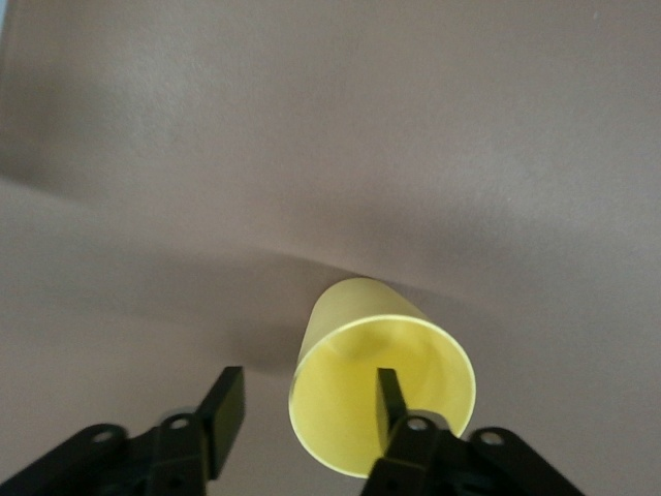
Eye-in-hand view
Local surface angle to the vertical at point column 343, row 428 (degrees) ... 8 deg
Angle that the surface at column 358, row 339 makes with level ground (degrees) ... 8 deg
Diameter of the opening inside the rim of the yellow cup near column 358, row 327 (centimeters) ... 7.1 cm
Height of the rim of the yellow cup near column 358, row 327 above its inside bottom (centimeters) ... 8.0 cm
